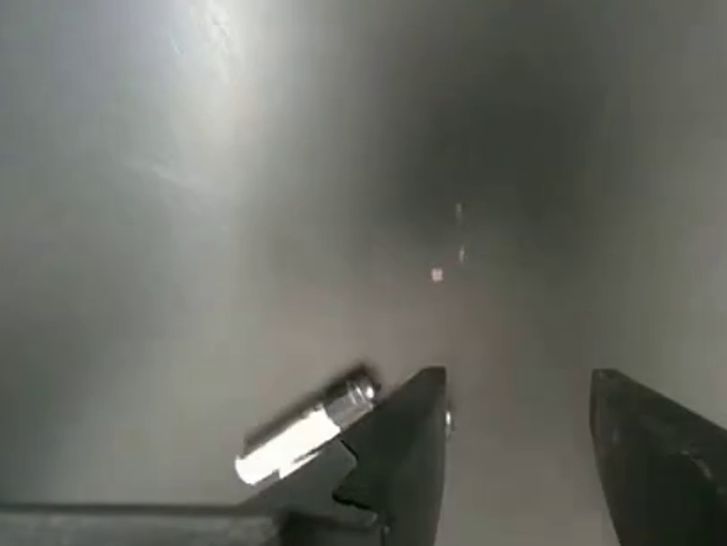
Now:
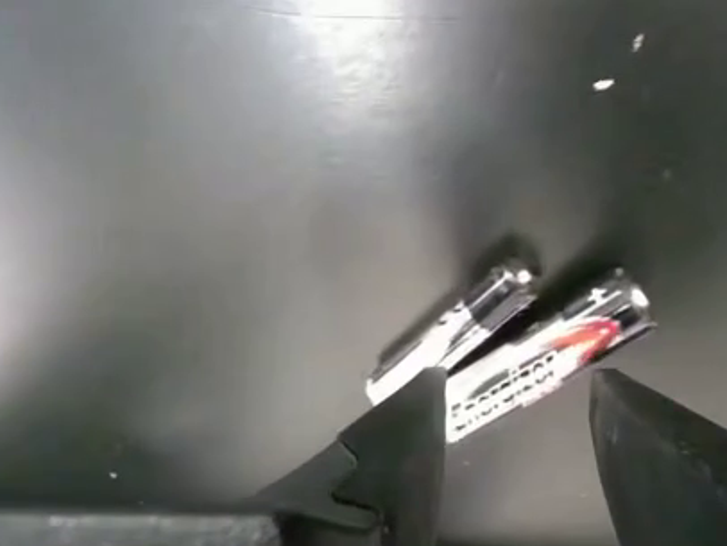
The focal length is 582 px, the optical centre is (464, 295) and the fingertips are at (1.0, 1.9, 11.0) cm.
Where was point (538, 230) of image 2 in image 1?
[383, 361]
